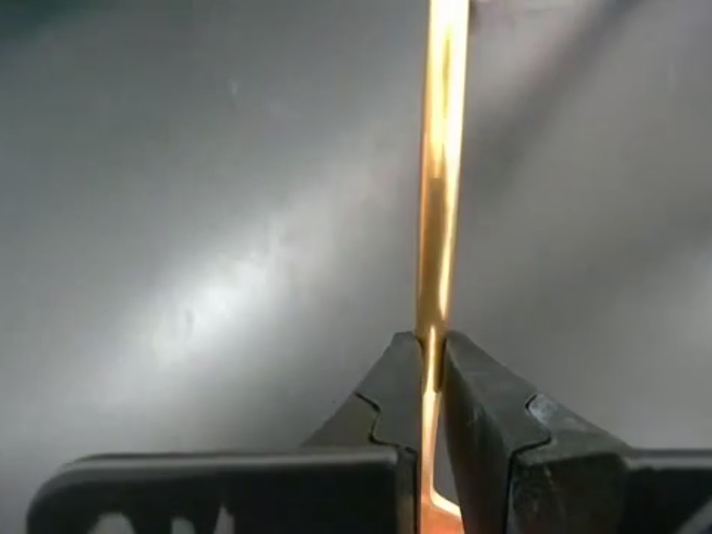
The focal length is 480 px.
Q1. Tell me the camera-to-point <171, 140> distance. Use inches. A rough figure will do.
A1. 11 inches

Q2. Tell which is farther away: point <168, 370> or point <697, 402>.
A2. point <697, 402>

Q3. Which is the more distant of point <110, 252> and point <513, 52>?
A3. point <513, 52>

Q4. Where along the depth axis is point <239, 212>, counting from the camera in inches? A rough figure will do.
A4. 11 inches

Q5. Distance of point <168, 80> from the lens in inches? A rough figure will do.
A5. 11 inches

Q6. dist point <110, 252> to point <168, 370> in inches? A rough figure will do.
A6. 3 inches

